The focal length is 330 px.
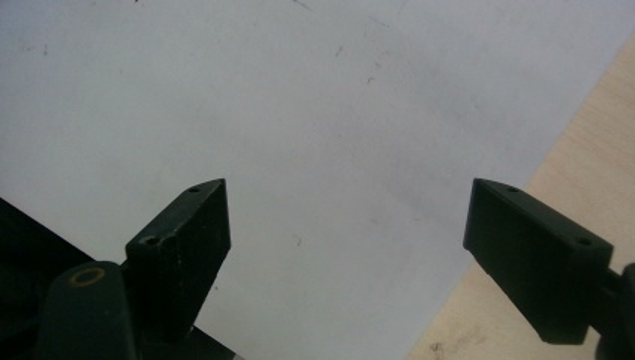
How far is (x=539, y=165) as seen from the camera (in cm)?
20.0

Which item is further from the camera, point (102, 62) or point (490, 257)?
point (102, 62)

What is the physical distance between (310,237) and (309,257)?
0.014 meters

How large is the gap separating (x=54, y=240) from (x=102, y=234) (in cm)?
12.9

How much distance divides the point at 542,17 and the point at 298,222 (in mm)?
191

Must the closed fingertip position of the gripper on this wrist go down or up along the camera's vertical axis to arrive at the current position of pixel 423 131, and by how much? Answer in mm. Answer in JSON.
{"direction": "up", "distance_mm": 37}

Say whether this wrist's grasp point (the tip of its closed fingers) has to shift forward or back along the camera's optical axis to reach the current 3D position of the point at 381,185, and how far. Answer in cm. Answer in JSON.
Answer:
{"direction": "forward", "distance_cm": 9.7}

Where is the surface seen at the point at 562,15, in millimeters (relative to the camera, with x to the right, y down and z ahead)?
(140, -94, 185)

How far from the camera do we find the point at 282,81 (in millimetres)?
214

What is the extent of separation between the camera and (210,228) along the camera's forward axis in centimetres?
8.5

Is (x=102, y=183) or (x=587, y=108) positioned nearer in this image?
(x=587, y=108)

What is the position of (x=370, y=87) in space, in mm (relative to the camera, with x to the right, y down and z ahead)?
(34, -58, 205)

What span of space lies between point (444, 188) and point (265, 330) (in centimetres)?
15.7

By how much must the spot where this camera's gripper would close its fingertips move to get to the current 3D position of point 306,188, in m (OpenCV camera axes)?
(-0.016, -0.001, 0.105)

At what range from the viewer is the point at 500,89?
0.634ft

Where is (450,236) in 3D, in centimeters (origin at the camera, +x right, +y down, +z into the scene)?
(8.4, 3.6, 20.5)

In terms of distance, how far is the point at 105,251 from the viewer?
247mm

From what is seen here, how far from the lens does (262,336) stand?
0.232 metres

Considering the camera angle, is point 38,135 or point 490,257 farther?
point 38,135

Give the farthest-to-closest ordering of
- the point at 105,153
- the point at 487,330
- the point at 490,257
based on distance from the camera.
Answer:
the point at 105,153, the point at 487,330, the point at 490,257

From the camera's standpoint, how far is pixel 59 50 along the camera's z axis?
239 mm

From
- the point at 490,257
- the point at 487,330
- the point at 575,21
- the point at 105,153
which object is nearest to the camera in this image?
the point at 490,257

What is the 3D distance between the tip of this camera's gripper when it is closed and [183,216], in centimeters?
5.5

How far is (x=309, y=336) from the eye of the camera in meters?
0.226

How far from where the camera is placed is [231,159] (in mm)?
224

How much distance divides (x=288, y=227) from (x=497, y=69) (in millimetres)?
163

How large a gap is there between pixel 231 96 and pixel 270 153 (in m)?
0.047
